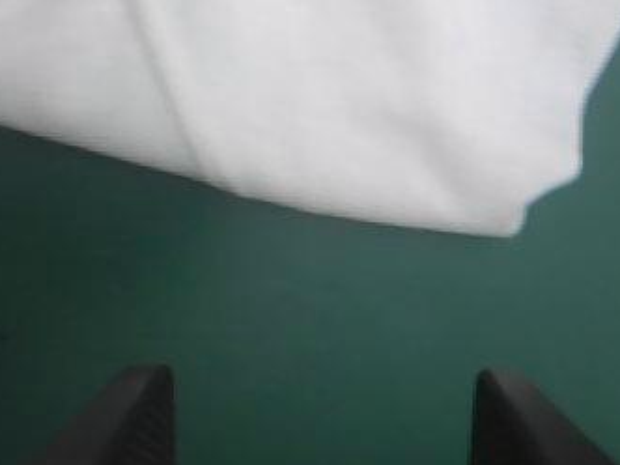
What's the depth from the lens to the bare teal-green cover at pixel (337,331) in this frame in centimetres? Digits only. 22.5
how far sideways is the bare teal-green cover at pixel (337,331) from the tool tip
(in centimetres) 0.4 to the right
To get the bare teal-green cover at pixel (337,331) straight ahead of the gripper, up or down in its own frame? down
